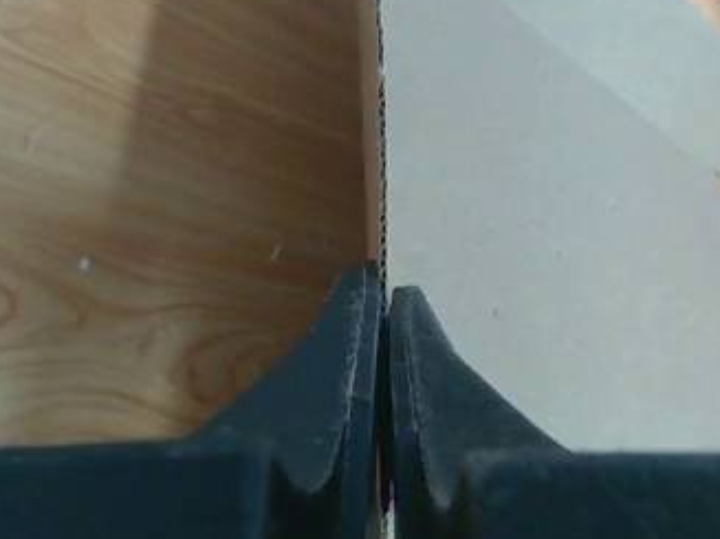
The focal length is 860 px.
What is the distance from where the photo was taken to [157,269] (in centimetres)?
23.3

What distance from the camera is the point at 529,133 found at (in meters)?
0.305

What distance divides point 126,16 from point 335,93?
0.081 meters

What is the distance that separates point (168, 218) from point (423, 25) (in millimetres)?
97

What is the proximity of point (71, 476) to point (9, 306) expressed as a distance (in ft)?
0.594

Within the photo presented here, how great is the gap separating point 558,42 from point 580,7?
0.031 m

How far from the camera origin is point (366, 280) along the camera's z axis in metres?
0.142

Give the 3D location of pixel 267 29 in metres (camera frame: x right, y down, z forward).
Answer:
(-0.028, -0.074, 0.261)

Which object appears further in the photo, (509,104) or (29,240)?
(509,104)

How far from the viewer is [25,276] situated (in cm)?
20.5

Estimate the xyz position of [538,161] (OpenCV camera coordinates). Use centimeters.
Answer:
(6.5, -3.9, 30.9)

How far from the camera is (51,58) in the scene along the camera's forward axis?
0.683ft

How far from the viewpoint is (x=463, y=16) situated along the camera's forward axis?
28.1cm

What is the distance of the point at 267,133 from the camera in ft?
0.857

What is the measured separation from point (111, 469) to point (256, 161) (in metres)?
0.228

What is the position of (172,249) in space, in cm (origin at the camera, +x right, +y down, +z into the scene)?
(-5.1, -0.6, 23.6)

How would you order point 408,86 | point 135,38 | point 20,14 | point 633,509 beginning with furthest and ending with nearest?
point 408,86, point 135,38, point 20,14, point 633,509

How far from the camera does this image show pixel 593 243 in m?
0.336

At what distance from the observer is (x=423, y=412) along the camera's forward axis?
8.9cm

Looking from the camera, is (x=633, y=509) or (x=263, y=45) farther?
(x=263, y=45)

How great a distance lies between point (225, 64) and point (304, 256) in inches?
2.56

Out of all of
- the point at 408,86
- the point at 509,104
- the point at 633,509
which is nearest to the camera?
the point at 633,509

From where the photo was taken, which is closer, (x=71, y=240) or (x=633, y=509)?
(x=633, y=509)
